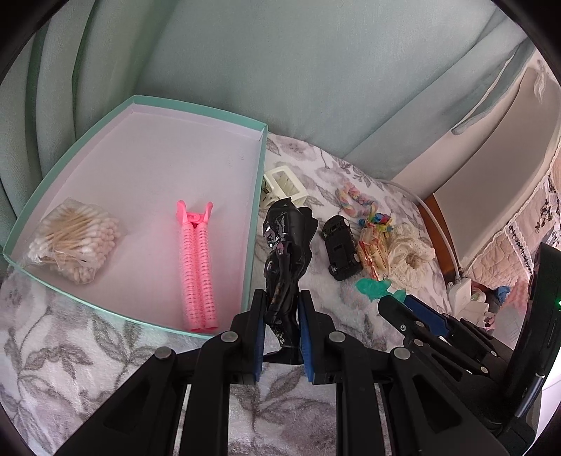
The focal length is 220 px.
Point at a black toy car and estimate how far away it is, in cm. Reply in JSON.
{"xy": [345, 265], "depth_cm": 21.5}
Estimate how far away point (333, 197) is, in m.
0.31
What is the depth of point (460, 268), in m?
0.31
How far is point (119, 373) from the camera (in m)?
0.10
